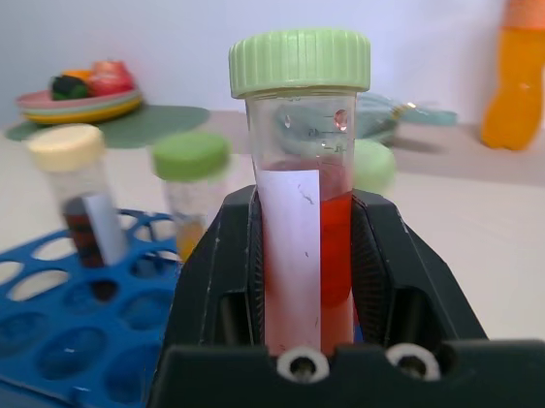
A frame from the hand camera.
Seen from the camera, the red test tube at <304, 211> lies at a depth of 0.086m.
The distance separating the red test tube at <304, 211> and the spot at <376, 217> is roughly 0.016m.
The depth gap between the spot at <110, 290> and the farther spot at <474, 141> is 0.287m.
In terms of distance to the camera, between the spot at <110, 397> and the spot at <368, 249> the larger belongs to the spot at <110, 397>.
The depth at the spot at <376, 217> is 0.084m.
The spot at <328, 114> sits 0.083m from the camera.
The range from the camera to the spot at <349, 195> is 0.093m.
